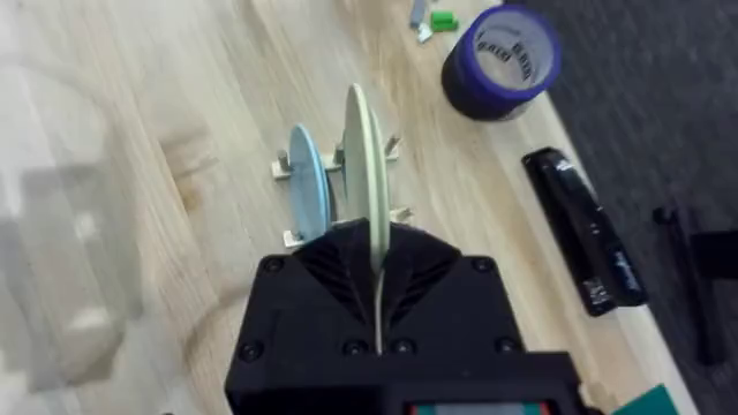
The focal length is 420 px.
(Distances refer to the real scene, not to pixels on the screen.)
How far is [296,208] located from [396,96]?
16.4 cm

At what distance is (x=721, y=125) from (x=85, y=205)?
6.448ft

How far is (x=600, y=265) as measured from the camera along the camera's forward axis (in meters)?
0.406

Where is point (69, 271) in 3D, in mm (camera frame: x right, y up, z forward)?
(-273, -63, 378)

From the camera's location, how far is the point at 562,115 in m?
1.458

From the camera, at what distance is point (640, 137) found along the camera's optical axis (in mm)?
1495

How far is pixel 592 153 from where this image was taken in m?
1.454

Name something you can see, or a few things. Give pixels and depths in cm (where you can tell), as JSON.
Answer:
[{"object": "tiny light wooden dish rack", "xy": [332, 164]}, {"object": "black stapler", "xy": [577, 231], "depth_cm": 42.7}, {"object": "light blue round plate", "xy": [307, 182], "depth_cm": 34.8}]

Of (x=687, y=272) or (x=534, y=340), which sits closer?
(x=534, y=340)

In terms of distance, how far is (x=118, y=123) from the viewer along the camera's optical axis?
15.92 inches

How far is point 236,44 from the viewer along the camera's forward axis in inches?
17.12

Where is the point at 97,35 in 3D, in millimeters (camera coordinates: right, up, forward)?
(-273, 164, 415)

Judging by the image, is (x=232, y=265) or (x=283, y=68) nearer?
(x=232, y=265)

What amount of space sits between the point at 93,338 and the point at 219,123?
225 mm

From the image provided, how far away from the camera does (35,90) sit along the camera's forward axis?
0.398 metres

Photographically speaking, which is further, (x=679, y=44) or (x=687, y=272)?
(x=679, y=44)

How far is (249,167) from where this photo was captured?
1.367 feet

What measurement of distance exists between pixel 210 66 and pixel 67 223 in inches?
7.82
